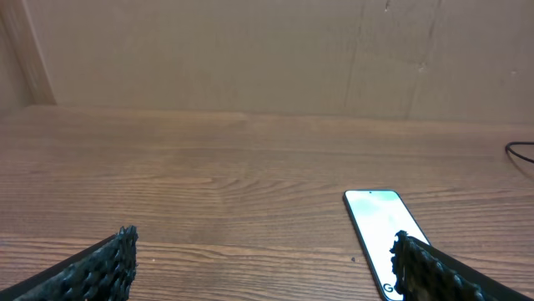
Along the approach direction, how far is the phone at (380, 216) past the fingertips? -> About 0.192 m along the axis.
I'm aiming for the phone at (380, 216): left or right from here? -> Confirmed: right.
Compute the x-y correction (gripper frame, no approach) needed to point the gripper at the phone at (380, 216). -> You'd move 0.139 m to the right and 0.145 m down.
